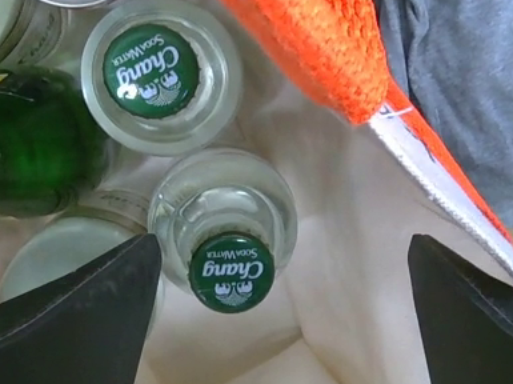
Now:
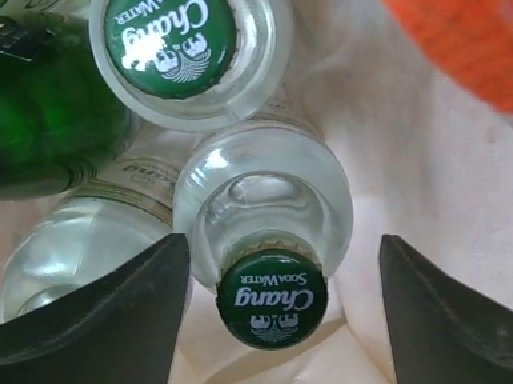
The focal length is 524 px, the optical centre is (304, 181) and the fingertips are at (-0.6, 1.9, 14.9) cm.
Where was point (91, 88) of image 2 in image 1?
[77, 125]
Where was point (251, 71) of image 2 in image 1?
[210, 104]
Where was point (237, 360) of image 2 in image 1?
[203, 377]
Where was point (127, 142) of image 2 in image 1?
[103, 176]
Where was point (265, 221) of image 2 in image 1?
[225, 217]
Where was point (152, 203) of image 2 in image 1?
[129, 221]
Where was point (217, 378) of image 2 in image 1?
out of view
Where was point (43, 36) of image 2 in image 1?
[39, 83]
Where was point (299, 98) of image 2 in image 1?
[251, 134]
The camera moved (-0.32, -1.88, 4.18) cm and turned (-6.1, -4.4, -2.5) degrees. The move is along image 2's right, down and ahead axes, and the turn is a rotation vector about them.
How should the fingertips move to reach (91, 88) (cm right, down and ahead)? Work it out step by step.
In image 1: (77, 125)
Lens distortion: small
Without the rotation = (77, 125) rotated by (6.1, 4.4, 2.5) degrees = (124, 61)
Disparity in x = 124 - 91 = 33 px
Pixels from centre = 124 - 304 = -180 px
Depth = (focal length * move right - pixels from centre * move ahead) / disparity = (524 * (-0.32) - (-180) * 4.18) / 33 = (-167.68 - (-752.4)) / 33 = 584.72 / 33 = 17.7 cm
Right of the camera = (x - centre x) * depth / focal length = (91 - 304) * 17.7 / 524 = -7.2 cm
Down from the camera = (y - centre y) * depth / focal length = (88 - 181) * 17.7 / 524 = -3.1 cm
From the fingertips = (right, down, depth) - fingertips = (-7.2, -3.1, 17.7) - (-0.6, 1.9, 14.9) = (-6.6, -5.0, 2.8) cm
Between the fingers? no
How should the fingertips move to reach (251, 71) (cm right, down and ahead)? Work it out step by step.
In image 1: (210, 104)
Lens distortion: small
Without the rotation = (210, 104) rotated by (6.1, 4.4, 2.5) degrees = (254, 44)
Disparity in y = 44 - 71 = -27 px
Pixels from centre = 44 - 181 = -137 px
Depth = (focal length * move down - pixels from centre * move ahead) / disparity = (524 * (-1.88) - (-137) * 4.18) / (-27) = (-985.12 - (-572.66)) / (-27) = -412.46 / (-27) = 15.3 cm
Right of the camera = (x - centre x) * depth / focal length = (251 - 304) * 15.3 / 524 = -1.5 cm
Down from the camera = (y - centre y) * depth / focal length = (71 - 181) * 15.3 / 524 = -3.2 cm
From the fingertips = (right, down, depth) - fingertips = (-1.5, -3.2, 15.3) - (-0.6, 1.9, 14.9) = (-0.9, -5.1, 0.4) cm
Between the fingers? no
